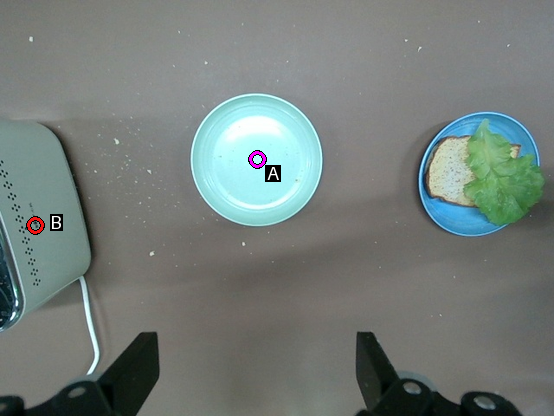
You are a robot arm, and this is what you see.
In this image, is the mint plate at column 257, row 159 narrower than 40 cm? yes
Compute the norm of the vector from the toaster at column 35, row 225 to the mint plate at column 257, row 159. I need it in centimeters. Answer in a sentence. A string stretched from the toaster at column 35, row 225 to the mint plate at column 257, row 159 would measure 30.5 cm.
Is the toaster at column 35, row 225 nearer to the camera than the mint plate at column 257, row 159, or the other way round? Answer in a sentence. Out of the mint plate at column 257, row 159 and the toaster at column 35, row 225, closest to the camera is the toaster.
